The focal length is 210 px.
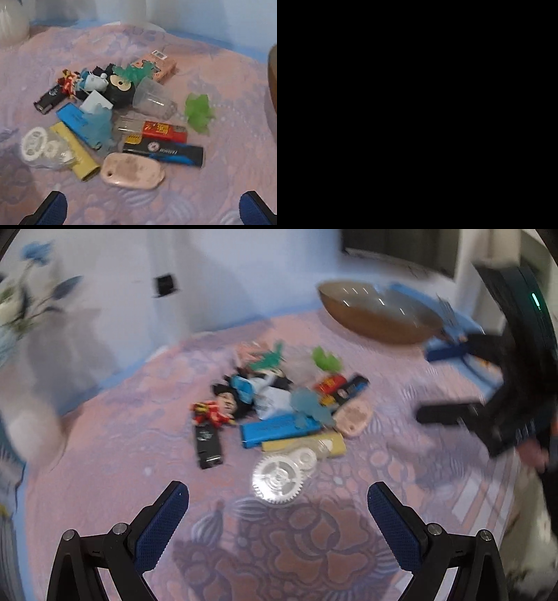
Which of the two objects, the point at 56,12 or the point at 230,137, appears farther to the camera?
the point at 56,12

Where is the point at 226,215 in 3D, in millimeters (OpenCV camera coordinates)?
(79, 92, 158)

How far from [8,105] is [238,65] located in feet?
1.201

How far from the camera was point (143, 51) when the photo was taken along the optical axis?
12.37 inches

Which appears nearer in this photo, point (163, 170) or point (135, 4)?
point (163, 170)

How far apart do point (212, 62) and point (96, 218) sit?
272 mm

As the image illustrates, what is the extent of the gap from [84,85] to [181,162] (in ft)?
0.454

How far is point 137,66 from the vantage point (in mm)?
273

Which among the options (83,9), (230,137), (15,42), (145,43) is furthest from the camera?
(83,9)

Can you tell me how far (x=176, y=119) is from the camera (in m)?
0.239

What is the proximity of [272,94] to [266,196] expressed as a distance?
10.9cm

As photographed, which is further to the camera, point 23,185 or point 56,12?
point 56,12

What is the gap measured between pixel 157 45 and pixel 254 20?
0.674 feet

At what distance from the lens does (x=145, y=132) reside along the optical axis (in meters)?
0.216

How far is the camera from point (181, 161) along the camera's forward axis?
19.2cm

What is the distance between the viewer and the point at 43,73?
318 millimetres

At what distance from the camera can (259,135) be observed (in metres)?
0.216

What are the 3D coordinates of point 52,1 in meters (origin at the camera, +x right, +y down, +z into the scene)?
(-0.238, -0.310, 0.476)

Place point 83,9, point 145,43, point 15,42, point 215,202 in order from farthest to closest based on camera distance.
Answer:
1. point 83,9
2. point 15,42
3. point 145,43
4. point 215,202

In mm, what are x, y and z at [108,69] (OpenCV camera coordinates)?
(-38, -55, 262)

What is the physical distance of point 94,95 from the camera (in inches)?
8.79

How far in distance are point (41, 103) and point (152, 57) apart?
0.165 meters

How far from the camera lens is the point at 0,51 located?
0.395 m
